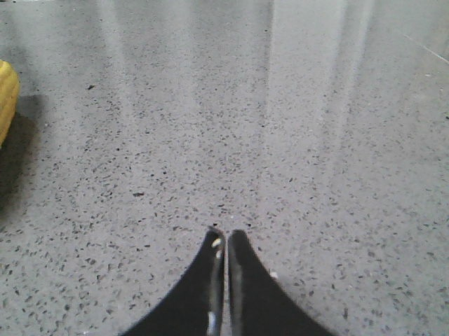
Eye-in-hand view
The corn at column 10, row 85 — how far ahead of the fingertips along the approach axis? The corn at column 10, row 85 is 14.4 cm ahead.
Say whether the corn at column 10, row 85 is left of the gripper. Answer yes or no. yes
In the picture from the camera on the wrist, what's the up/down difference between the corn at column 10, row 85 and the gripper's direction line? That's 3.6 cm up, gripper frame.
